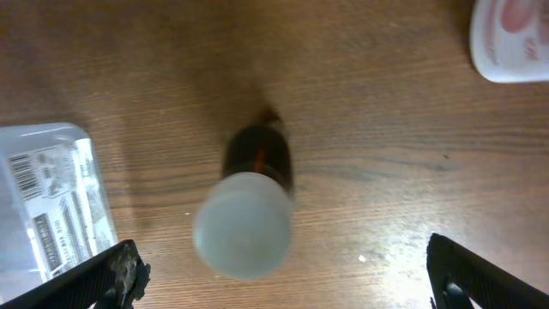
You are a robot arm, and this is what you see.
If this photo were flipped left-to-right, would the white cap at 243,221 be to the right or left of the white bottle at 509,27?
Answer:
right
Reading the image from right to left, which do you come to first, the white cap at 243,221 or the white bottle at 509,27?
Answer:
the white bottle
Hit the container at 56,221 from its left side, as seen in the image: would it move toward the picture's middle?
Answer:
yes
Suppose a cable pulls the white bottle at 509,27 and the white cap at 243,221 toward the lens at the same speed. Does the white bottle at 509,27 arrive first?
Answer:
no
